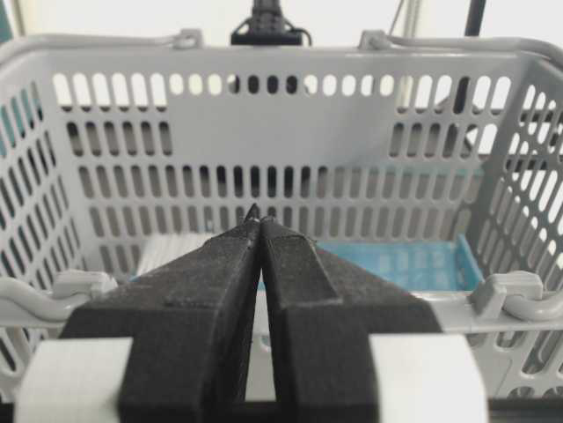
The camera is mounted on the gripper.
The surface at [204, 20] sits 99 cm from the camera.
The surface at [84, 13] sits 99 cm from the camera.
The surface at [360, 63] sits 37 cm from the camera.
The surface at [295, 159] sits 42 cm from the camera.
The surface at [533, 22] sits 106 cm from the camera.
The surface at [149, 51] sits 36 cm from the camera.
